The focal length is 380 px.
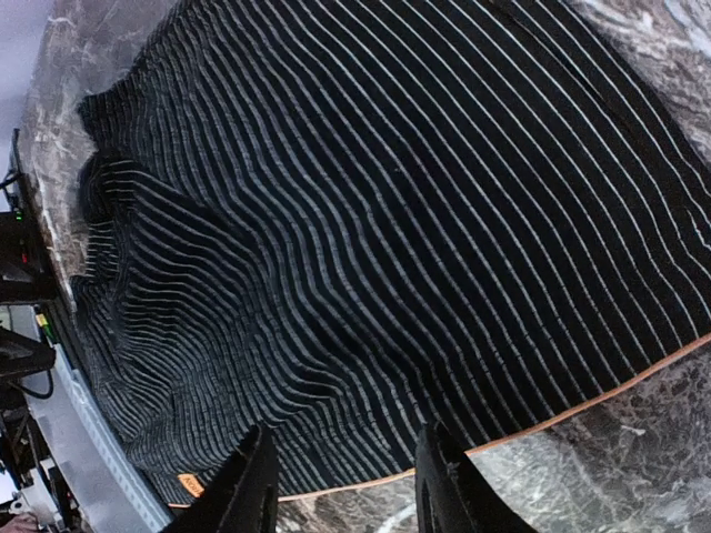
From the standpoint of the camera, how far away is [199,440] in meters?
0.147

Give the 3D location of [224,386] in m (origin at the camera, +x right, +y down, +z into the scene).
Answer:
(-0.048, 0.049, 0.143)

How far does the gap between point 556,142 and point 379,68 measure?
0.186 feet

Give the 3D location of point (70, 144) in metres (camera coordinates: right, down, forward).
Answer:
(-0.235, -0.104, 0.256)

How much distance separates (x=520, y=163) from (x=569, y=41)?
0.128 feet

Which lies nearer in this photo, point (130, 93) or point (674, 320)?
point (674, 320)

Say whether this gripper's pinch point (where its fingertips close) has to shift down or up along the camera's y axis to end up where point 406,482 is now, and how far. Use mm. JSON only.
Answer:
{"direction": "down", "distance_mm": 29}

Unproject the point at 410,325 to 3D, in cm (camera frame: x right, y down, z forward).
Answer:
(1.9, 1.7, 10.9)

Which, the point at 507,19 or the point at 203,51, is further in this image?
the point at 203,51

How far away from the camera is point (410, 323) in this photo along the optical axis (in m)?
0.109

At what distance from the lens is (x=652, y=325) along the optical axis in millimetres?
77

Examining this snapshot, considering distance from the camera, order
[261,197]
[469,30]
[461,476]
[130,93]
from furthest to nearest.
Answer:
[130,93]
[261,197]
[469,30]
[461,476]

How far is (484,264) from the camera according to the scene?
0.321 ft

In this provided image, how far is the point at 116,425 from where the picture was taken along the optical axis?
0.649ft

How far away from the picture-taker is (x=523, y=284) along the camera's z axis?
0.308 feet

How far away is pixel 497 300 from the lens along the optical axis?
9.8 cm

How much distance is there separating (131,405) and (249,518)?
6.15 inches

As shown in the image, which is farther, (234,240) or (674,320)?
(234,240)

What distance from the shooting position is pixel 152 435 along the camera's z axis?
17.3cm

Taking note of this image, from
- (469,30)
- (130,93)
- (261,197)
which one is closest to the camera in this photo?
(469,30)

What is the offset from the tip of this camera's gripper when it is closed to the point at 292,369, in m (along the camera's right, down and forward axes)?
(-0.018, -0.018, 0.029)

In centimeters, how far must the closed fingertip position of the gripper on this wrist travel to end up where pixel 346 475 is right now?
4.6

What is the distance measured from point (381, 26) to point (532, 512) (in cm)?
16.9

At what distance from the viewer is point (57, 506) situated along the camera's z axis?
0.604m

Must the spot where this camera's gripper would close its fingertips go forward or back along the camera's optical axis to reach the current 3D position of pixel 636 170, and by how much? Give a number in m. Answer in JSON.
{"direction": "back", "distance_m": 0.018}

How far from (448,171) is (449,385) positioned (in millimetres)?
62

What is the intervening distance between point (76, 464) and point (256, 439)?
543 mm
